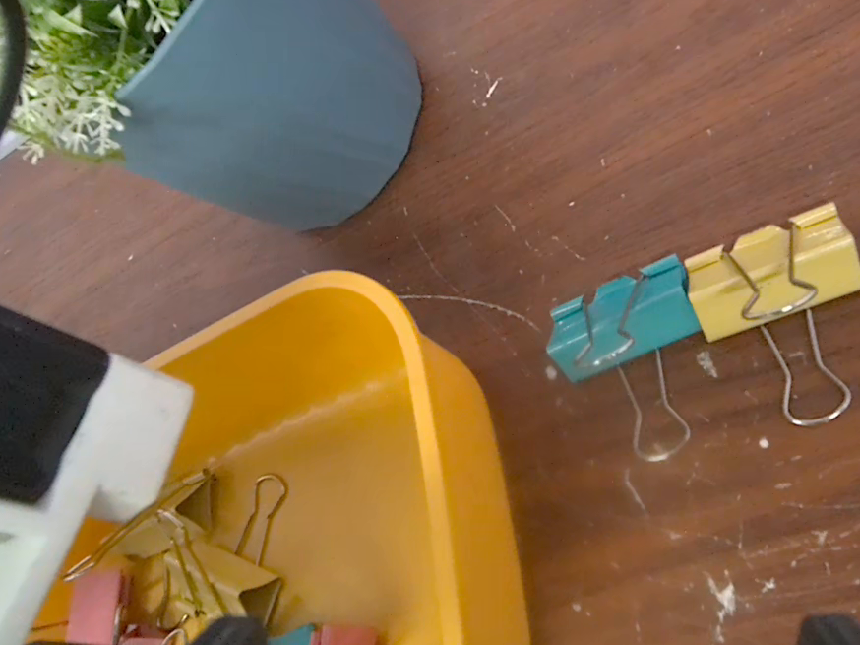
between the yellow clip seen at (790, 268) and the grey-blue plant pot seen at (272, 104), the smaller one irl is the yellow clip.
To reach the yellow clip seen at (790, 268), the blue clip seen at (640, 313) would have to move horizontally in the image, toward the right.
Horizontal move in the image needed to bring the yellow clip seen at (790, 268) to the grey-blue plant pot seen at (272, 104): left.
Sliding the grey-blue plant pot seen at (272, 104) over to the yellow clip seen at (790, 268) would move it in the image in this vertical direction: down.
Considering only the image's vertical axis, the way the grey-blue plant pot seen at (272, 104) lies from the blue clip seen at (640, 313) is up.
